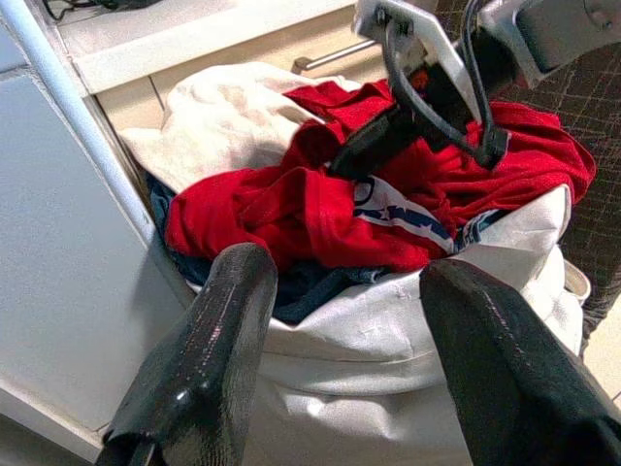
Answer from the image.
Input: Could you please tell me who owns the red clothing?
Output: Sorry, the photo can't show who owns the red clothing.
Input: Give the depth of the spot at pixel (9, 355) relative to the camera. Give it in metres.
Output: 0.283 m
Input: How far does the spot at pixel (185, 114) lie from the point of view of this shot, in metres?
Output: 0.363 m
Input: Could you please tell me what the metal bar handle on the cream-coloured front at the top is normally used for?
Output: Pulling a drawer or door open.
Input: Estimate the distance from the camera to the bag at (387, 330). Give it in metres.
Output: 0.271 m
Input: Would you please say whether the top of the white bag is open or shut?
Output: It is open.
